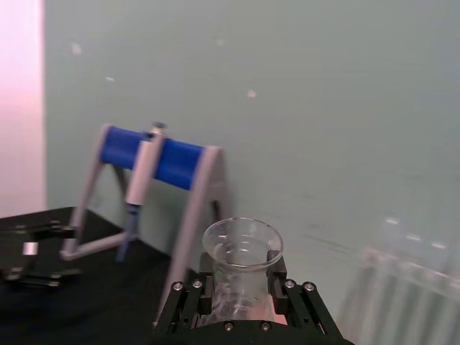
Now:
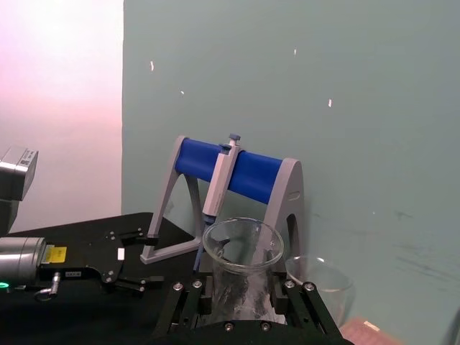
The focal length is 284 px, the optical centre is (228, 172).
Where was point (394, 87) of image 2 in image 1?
[307, 81]
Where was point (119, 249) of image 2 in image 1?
[26, 243]
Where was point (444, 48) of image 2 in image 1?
[345, 48]
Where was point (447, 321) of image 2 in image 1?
[346, 288]
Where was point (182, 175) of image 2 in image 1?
[109, 165]
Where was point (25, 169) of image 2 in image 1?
out of view
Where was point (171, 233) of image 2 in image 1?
[98, 226]
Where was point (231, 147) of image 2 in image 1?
[155, 135]
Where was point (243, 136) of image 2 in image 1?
[172, 125]
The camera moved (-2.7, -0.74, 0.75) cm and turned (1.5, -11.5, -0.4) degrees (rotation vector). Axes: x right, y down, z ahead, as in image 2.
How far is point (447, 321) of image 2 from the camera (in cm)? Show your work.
Match in image 1: (346, 288)
Lens distortion: small
Corrected for the turn = (346, 288) rotated by (-1.5, 11.5, 0.4) degrees = (421, 312)
Parallax in x = 421 - 447 = -26 px
Pixels from centre = 421 - 228 = 193 px
Depth = (focal length * move right - pixels from centre * move ahead) / parallax = (284 * (-2.7) - 193 * 0.75) / (-26) = (-766.8 - 144.75) / (-26) = -911.55 / (-26) = 35.1 cm
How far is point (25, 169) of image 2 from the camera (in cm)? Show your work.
Match in image 1: out of view, so can't triangulate
Depth by eye: about 26.5 cm
